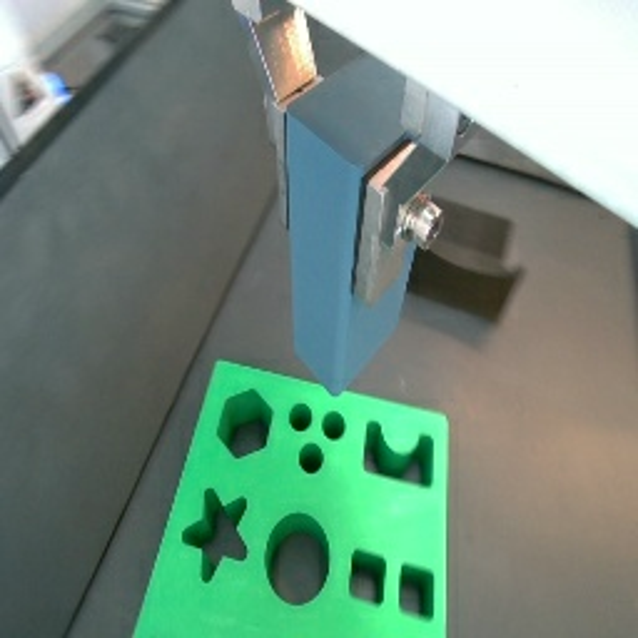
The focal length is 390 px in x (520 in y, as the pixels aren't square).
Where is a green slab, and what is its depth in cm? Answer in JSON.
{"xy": [365, 479], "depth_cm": 34.1}
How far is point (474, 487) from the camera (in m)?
0.39
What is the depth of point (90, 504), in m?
0.35
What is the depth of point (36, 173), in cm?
35.4
